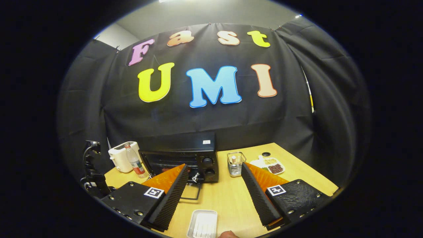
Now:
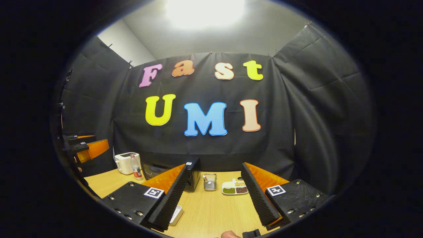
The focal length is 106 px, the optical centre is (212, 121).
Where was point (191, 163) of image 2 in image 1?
[210, 141]
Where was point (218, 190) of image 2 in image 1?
hidden
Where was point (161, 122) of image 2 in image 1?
[159, 96]
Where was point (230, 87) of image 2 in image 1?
[238, 51]
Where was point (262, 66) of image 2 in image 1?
[267, 36]
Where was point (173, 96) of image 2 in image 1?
[172, 64]
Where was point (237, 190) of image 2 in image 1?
[270, 169]
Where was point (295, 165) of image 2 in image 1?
[315, 136]
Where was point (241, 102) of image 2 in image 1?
[252, 66]
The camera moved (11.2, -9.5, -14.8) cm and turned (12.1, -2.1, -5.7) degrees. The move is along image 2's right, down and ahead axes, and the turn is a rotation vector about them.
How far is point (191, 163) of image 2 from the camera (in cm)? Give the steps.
Same point in image 1: (210, 141)
Lens distortion: too large to triangulate
Depth by eye ~ 54.2 cm
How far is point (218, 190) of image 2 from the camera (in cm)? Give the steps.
Same point in image 1: hidden, so can't triangulate
Depth by eye ~ 48.6 cm
